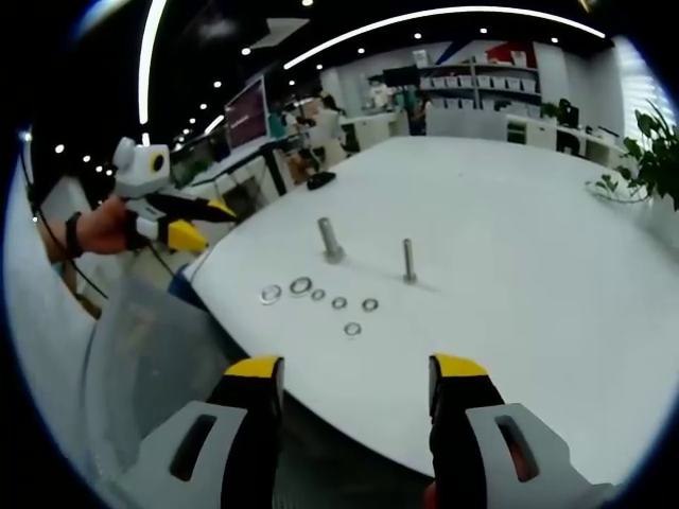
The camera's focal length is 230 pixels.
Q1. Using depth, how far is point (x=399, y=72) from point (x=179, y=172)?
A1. roughly 4.13m

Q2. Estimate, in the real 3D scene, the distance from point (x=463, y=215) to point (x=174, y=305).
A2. roughly 0.50m

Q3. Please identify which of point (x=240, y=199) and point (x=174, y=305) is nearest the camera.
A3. point (x=174, y=305)

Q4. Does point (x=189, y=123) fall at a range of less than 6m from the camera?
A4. yes

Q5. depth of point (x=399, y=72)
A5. roughly 2.39m

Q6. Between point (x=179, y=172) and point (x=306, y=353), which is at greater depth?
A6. point (x=179, y=172)

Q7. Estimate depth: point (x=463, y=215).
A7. roughly 0.36m

